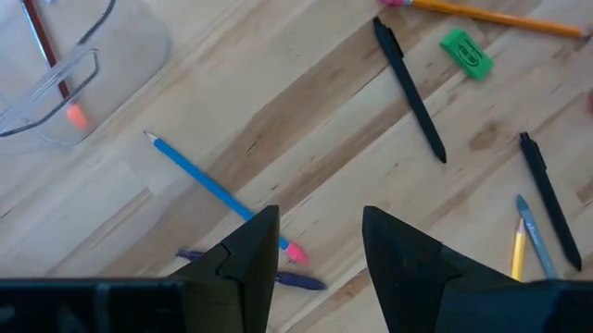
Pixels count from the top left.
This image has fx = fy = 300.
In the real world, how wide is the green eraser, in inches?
About 0.9in
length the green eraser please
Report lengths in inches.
About 2.0in
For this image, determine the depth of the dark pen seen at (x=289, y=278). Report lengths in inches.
About 11.1in
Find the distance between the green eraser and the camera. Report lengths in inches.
About 10.8in
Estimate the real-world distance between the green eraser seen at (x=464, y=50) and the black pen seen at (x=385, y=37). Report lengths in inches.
About 2.9in
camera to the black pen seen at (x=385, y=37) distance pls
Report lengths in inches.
About 10.6in
